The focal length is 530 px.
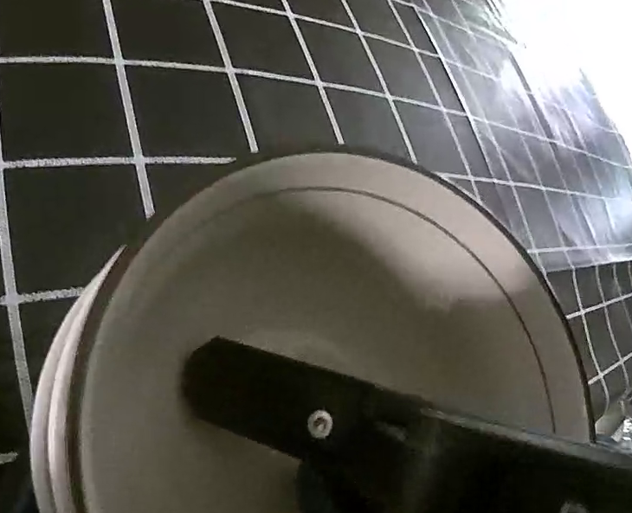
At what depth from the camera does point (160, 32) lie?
196 mm

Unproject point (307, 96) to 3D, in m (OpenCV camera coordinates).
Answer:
(-0.001, -0.072, 0.232)

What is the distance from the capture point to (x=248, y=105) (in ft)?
0.683

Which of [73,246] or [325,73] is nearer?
[73,246]

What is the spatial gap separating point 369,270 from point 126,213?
0.077 meters

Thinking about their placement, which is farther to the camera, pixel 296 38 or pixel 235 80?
pixel 296 38

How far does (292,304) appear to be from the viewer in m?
0.136

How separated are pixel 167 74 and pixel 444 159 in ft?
0.518

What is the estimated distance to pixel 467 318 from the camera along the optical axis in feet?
0.502

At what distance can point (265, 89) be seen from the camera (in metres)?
0.218

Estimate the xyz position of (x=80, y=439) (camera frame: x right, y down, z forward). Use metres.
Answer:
(-0.037, 0.030, 0.076)

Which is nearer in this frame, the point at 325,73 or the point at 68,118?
the point at 68,118

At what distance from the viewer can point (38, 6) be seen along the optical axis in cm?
16.7

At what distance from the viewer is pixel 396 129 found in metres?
0.265

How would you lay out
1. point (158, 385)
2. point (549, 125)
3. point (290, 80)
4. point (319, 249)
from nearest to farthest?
point (158, 385) < point (319, 249) < point (290, 80) < point (549, 125)

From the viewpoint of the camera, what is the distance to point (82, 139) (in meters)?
0.158

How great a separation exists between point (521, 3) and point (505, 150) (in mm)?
331

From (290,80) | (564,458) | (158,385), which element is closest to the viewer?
(564,458)

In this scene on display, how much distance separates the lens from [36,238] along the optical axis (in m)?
0.138

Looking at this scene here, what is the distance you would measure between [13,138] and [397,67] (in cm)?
21.7

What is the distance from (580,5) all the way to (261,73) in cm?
197.1

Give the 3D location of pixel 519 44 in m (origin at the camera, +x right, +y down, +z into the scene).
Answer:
(0.206, -0.203, 0.460)
